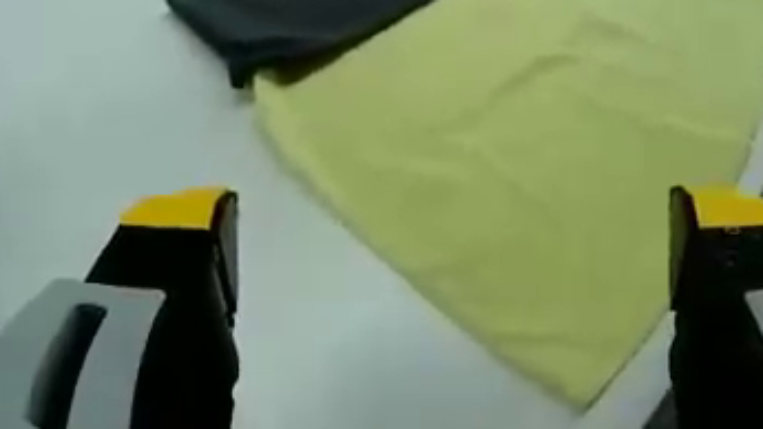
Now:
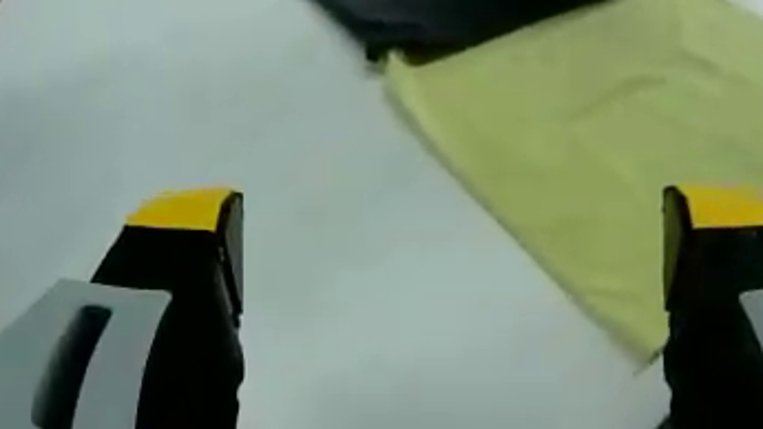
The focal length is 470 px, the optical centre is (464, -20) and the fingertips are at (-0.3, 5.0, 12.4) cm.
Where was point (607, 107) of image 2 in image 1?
[507, 100]
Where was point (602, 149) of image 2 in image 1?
[505, 155]
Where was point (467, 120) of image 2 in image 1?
[345, 144]
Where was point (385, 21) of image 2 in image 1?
[250, 39]
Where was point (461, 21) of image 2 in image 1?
[336, 21]
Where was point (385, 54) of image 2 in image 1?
[251, 78]
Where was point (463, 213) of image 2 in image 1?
[349, 257]
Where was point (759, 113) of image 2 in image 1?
[689, 80]
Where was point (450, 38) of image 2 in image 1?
[322, 46]
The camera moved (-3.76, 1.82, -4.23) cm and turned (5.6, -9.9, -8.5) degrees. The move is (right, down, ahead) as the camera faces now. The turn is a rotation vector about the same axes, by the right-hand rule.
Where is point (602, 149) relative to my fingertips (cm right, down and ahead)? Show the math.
In image 1: (505, 155)
Lens distortion: large, but it mostly cancels out here
Without the rotation = (505, 155) rotated by (-5.6, 9.9, 8.5) degrees = (560, 226)
Shift in y = 226 - 149 = 77 px
Pixels from centre = 226 - (-20) = 246 px
Depth = (focal length × move down - pixels from centre × move ahead) / shift = (470 × 1.82 - 246 × (-4.23)) / 77 = (855.4 - (-1040.58)) / 77 = 1895.98 / 77 = 24.6 cm
Right of the camera ≈ 7.9 cm
Down from the camera ≈ 9.6 cm
Offset = (right, down, depth) - fingertips = (7.9, 9.6, 24.6) - (-0.3, 5.0, 12.4) = (8.2, 4.6, 12.2) cm
Between the fingers? no
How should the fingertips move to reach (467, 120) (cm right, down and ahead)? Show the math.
In image 1: (345, 144)
Lens distortion: too large to triangulate
Depth by eye ≈ 27.1 cm
Right of the camera ≈ 0.2 cm
Down from the camera ≈ 8.3 cm
Offset = (right, down, depth) - fingertips = (0.2, 8.3, 27.1) - (-0.3, 5.0, 12.4) = (0.5, 3.3, 14.7) cm
Between the fingers? no
